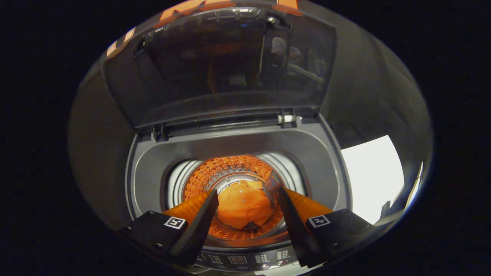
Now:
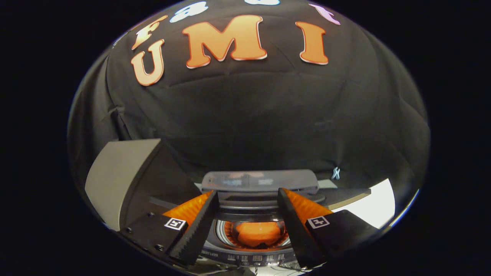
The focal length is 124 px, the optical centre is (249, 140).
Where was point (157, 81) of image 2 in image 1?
out of view
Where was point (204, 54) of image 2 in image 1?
out of view
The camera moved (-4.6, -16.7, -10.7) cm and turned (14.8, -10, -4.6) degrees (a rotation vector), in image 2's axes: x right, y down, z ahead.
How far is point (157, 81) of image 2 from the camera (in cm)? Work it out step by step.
In image 1: out of view, so can't triangulate
Depth by eye ≈ 47.5 cm
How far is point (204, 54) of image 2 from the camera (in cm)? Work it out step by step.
In image 1: out of view, so can't triangulate
Depth by eye ≈ 41.9 cm
